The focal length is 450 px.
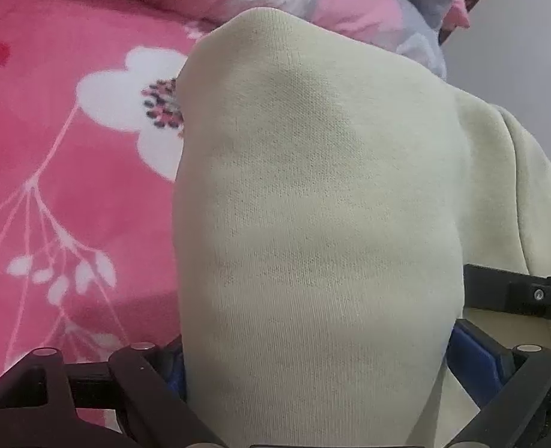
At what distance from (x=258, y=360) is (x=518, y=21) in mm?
2065

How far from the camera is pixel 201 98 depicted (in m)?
0.129

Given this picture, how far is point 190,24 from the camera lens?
0.580 metres

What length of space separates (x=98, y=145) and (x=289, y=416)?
0.283 metres

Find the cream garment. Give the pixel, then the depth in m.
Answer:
[318, 244], 0.110 m

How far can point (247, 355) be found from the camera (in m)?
0.103

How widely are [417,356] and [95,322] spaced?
0.165 m

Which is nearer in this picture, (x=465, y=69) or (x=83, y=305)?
(x=83, y=305)

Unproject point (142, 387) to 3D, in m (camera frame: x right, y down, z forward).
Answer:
(-0.027, 0.032, 0.082)

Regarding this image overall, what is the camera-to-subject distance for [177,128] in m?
0.403

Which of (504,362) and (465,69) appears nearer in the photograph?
(504,362)

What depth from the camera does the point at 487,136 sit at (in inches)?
6.41

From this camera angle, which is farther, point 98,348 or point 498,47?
point 498,47

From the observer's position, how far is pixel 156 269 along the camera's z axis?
0.885 feet

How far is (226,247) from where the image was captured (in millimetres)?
109

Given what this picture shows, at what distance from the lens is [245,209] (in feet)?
0.368

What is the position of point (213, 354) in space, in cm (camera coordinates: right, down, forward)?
(-1.6, 3.1, 10.5)

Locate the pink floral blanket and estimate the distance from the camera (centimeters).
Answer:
[6,196], 23.8 centimeters
